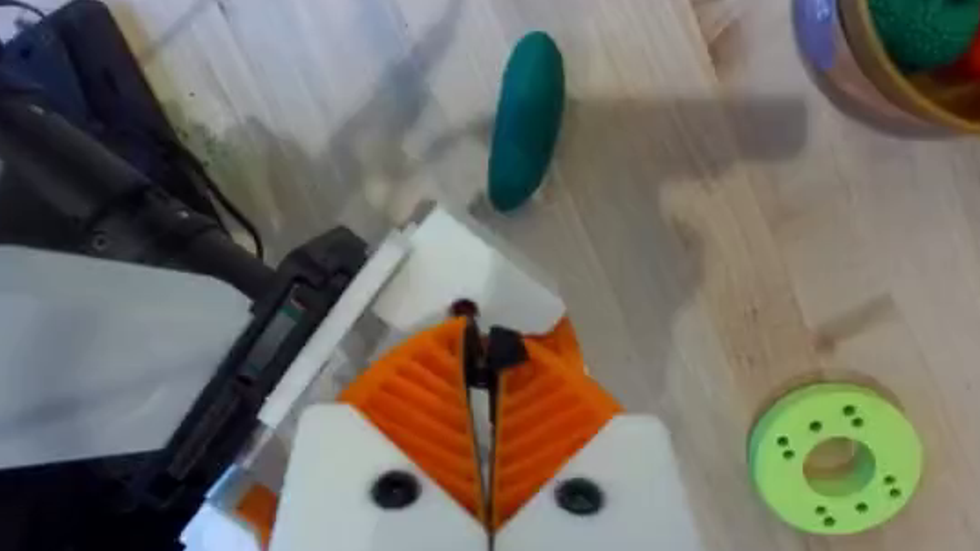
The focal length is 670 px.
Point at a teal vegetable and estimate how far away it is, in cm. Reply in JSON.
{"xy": [529, 116], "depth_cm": 33.5}
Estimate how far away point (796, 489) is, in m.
0.38
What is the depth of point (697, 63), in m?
0.34
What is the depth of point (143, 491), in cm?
21.4
